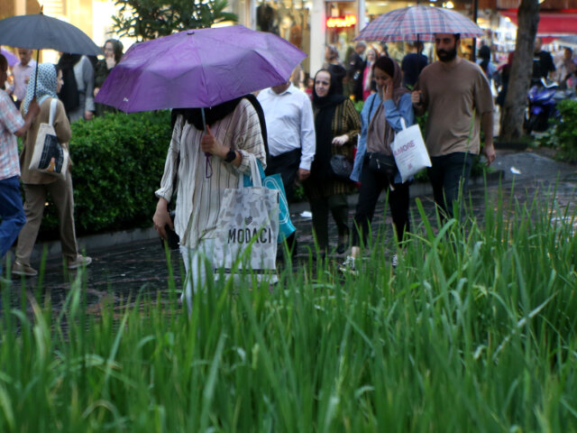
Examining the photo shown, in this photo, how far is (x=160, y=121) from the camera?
2141 cm

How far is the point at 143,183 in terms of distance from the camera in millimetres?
20184

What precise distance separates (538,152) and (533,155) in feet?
5.33

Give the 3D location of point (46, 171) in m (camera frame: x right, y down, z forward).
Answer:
(-1.92, -0.35, 15.61)

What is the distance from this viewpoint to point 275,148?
647 inches

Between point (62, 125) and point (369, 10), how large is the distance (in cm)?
3215

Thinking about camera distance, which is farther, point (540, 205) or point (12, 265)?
point (12, 265)

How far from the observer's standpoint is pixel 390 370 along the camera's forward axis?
5.68 metres

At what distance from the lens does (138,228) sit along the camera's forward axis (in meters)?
20.2

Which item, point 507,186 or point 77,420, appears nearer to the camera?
point 77,420

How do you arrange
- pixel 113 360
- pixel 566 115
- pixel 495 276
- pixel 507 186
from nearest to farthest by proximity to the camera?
pixel 113 360 < pixel 495 276 < pixel 507 186 < pixel 566 115

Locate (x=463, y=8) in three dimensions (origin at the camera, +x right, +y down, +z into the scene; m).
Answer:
(4.32, -5.12, 48.43)

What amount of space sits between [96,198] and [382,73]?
4.75m

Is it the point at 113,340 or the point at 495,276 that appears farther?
the point at 495,276

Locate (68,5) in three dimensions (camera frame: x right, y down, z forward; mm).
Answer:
(-4105, -3921, 36589)

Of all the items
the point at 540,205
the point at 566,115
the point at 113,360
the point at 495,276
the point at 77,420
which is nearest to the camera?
the point at 77,420

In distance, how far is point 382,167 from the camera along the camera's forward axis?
15.1m

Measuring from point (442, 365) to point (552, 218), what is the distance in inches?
168

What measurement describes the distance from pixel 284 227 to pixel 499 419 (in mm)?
5134

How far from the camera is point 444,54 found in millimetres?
15033

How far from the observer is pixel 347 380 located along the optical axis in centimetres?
574

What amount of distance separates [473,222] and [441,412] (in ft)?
12.1

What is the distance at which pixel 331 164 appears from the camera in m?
17.2
